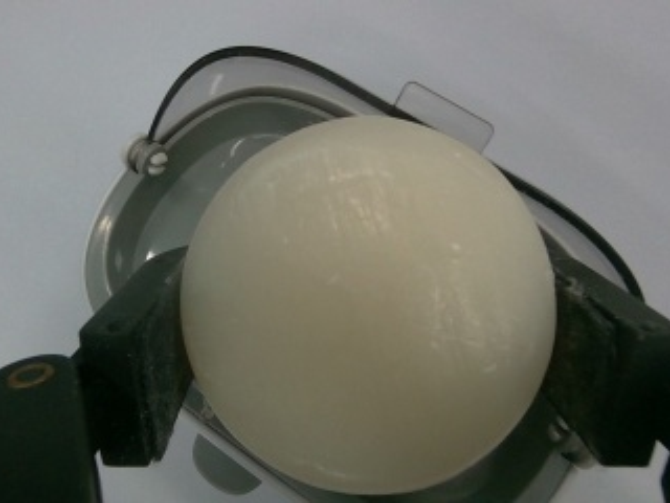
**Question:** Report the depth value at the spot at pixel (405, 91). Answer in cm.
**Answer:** Close to 15.7 centimeters.

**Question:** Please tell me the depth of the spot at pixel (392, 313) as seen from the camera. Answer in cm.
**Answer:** That's 7.1 centimeters.

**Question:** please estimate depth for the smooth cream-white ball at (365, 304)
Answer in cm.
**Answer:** I'd say 7.1 centimeters.

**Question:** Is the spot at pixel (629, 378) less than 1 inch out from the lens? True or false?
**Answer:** false

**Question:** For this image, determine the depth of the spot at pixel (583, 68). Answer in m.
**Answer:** It's about 0.153 meters away.

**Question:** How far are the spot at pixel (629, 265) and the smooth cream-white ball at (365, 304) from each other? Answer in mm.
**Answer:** About 115 millimeters apart.

